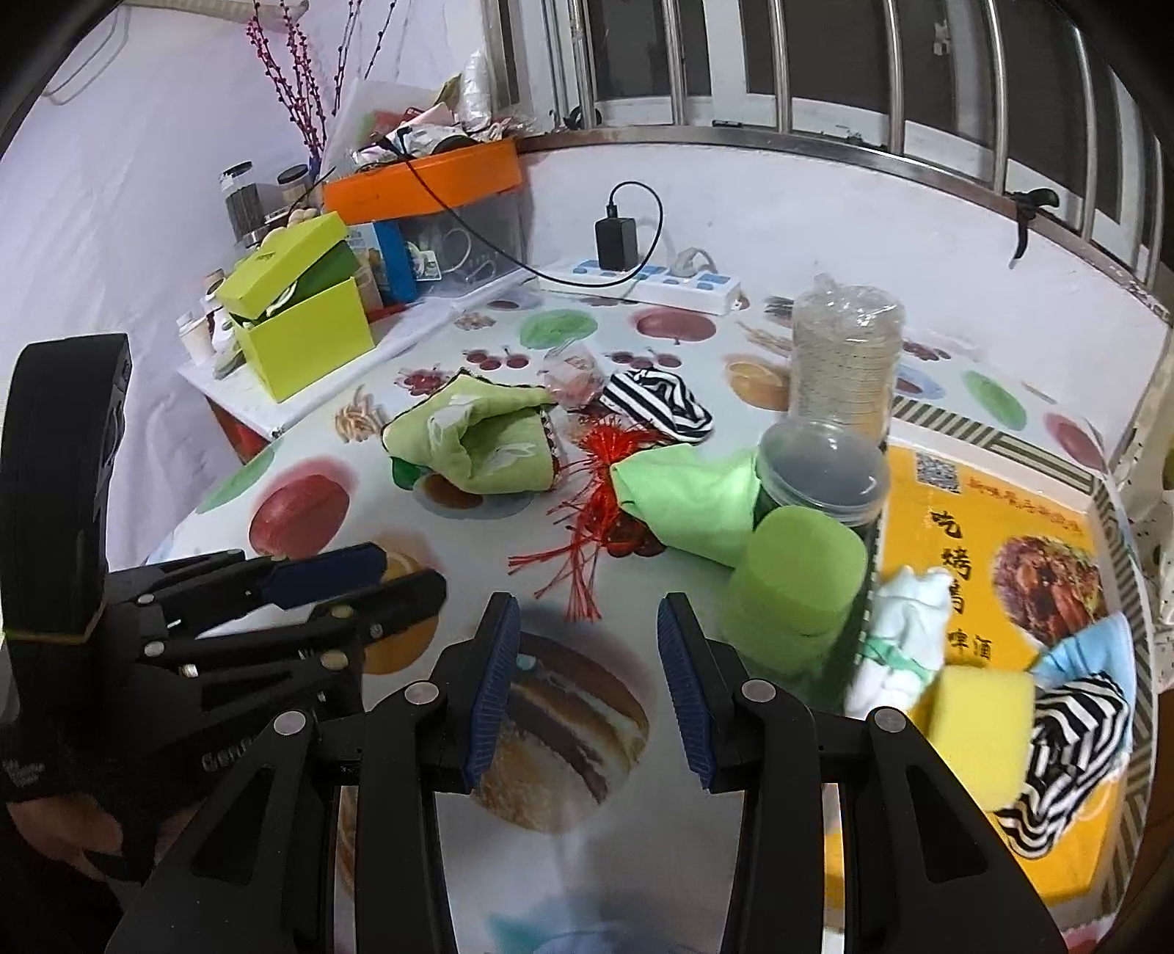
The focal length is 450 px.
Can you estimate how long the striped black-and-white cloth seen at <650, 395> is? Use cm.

7.5 cm

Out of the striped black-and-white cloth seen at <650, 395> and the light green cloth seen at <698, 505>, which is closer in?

the light green cloth

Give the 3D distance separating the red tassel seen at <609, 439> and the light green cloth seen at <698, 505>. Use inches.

3.7 in

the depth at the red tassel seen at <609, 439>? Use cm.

28.9 cm

